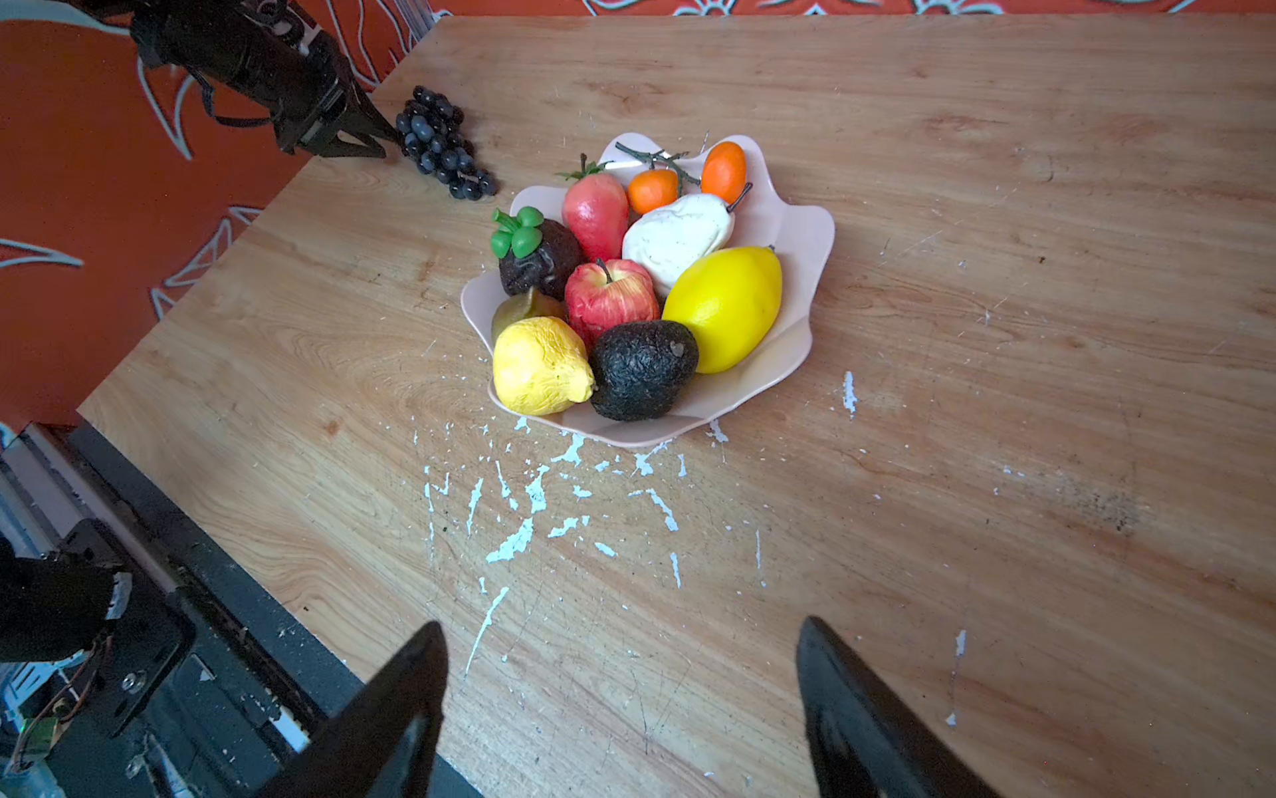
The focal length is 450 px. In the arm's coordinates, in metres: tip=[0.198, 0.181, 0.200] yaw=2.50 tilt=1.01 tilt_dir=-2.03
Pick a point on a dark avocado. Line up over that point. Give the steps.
Dark avocado: at (644, 358)
Where the gripper would land: (712, 651)
Error right in the picture ≈ -0.012 m
Error up in the picture ≈ 0.127 m
Picture right, in the arm's axes = (cos(yaw), sin(yaw)) = (cos(2.50), sin(2.50)) = (-0.801, 0.598)
Picture up, in the arm's axes = (-sin(yaw), cos(yaw)) = (-0.598, -0.801)
Move = error right * picture right + error up * picture up = -0.012 * (-0.801, 0.598) + 0.127 * (-0.598, -0.801) = (-0.066, -0.109) m
Goal = tip + move = (0.198, 0.181) + (-0.066, -0.109) = (0.132, 0.072) m
Length of the move = sqrt((-0.066)^2 + (-0.109)^2) = 0.127 m
Lined up to begin with (within 0.02 m)? 0.127 >= 0.02, so no
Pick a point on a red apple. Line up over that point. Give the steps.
Red apple: at (609, 294)
Where the gripper would land: (712, 651)
Error right in the picture ≈ -0.038 m
Error up in the picture ≈ 0.188 m
Picture right, in the arm's axes = (cos(yaw), sin(yaw)) = (cos(2.50), sin(2.50)) = (-0.801, 0.598)
Picture up, in the arm's axes = (-sin(yaw), cos(yaw)) = (-0.598, -0.801)
Move = error right * picture right + error up * picture up = -0.038 * (-0.801, 0.598) + 0.188 * (-0.598, -0.801) = (-0.082, -0.173) m
Goal = tip + move = (0.198, 0.181) + (-0.082, -0.173) = (0.116, 0.008) m
Length of the move = sqrt((-0.082)^2 + (-0.173)^2) = 0.191 m
Lined up to begin with (within 0.02 m)? 0.191 >= 0.02, so no
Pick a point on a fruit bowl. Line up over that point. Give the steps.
Fruit bowl: at (795, 228)
Where the gripper would land: (712, 651)
Error right in the picture ≈ 0.086 m
Error up in the picture ≈ 0.233 m
Picture right, in the arm's axes = (cos(yaw), sin(yaw)) = (cos(2.50), sin(2.50)) = (-0.801, 0.598)
Picture up, in the arm's axes = (-sin(yaw), cos(yaw)) = (-0.598, -0.801)
Move = error right * picture right + error up * picture up = 0.086 * (-0.801, 0.598) + 0.233 * (-0.598, -0.801) = (-0.208, -0.135) m
Goal = tip + move = (0.198, 0.181) + (-0.208, -0.135) = (-0.010, 0.046) m
Length of the move = sqrt((-0.208)^2 + (-0.135)^2) = 0.248 m
Lined up to begin with (within 0.02 m)? 0.248 >= 0.02, so no
